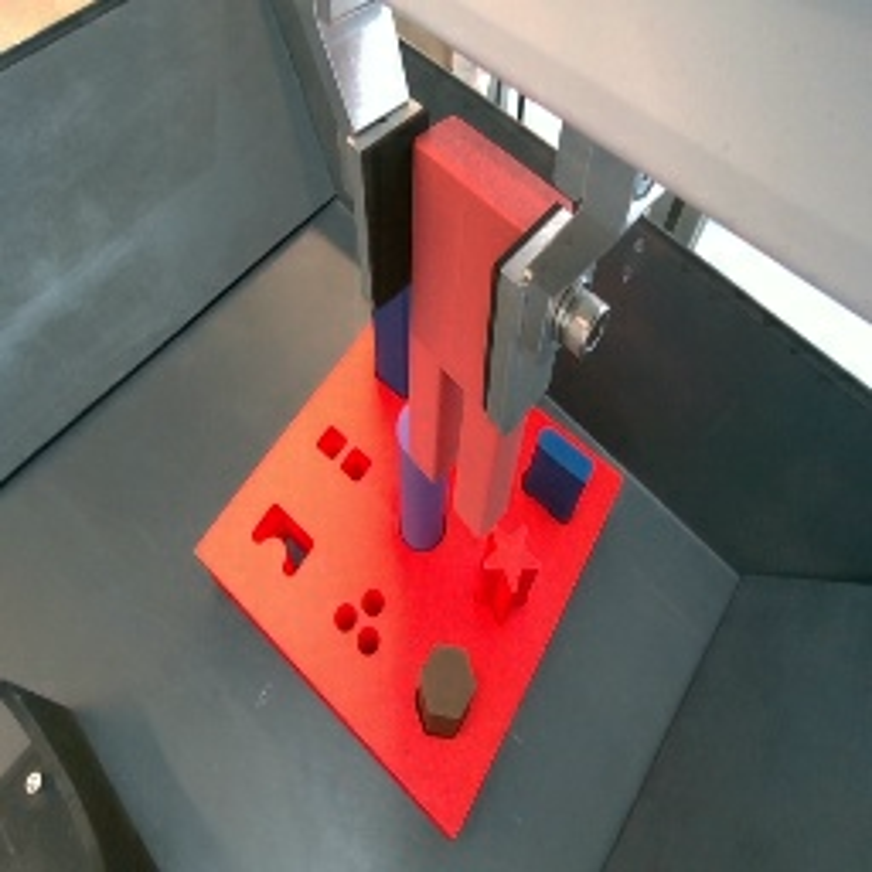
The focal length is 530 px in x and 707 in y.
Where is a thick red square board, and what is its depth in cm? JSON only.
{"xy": [342, 509], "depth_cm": 39.6}
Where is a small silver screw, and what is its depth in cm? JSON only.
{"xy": [35, 781], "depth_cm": 35.6}
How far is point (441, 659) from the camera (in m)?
0.306
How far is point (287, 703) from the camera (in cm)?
38.9
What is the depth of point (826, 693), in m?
0.335
